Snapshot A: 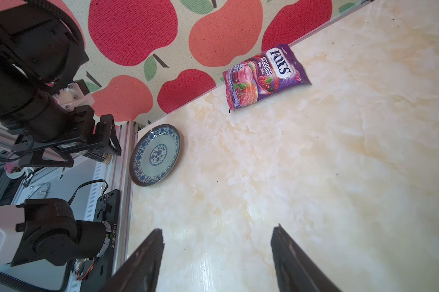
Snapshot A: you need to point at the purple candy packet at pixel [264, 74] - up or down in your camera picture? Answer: To aim directly at the purple candy packet at pixel [264, 74], the end effector must shift, in its own camera frame, up.
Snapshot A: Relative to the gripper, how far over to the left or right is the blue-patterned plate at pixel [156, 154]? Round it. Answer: Centering the tool tip on the blue-patterned plate at pixel [156, 154] calls for a sideways translation of 15 cm to the left.
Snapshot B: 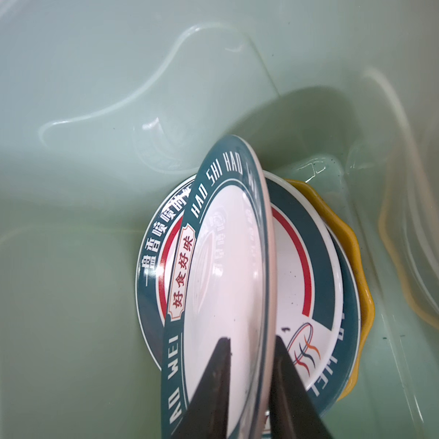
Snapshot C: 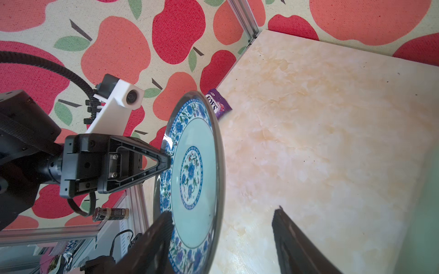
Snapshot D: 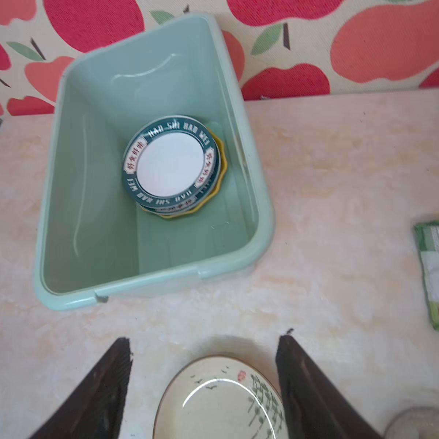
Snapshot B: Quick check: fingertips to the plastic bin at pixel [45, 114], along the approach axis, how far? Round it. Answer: The axial distance from the jaws to the plastic bin at pixel [45, 114] is 7 cm.
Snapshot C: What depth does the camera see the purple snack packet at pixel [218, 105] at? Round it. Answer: The depth at the purple snack packet at pixel [218, 105] is 48 cm.
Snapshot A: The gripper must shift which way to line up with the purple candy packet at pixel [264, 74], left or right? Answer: Relative to the gripper, the purple candy packet at pixel [264, 74] is on the right.
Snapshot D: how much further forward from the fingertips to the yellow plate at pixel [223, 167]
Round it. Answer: The along-axis distance from the fingertips to the yellow plate at pixel [223, 167] works out to 36 cm.
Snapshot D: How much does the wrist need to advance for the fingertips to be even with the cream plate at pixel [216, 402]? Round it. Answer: The axial distance from the jaws to the cream plate at pixel [216, 402] is 13 cm.
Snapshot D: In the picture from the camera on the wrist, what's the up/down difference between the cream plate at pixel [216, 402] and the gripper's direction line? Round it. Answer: The up/down offset of the cream plate at pixel [216, 402] from the tool axis, in the gripper's frame, is 29 cm down.
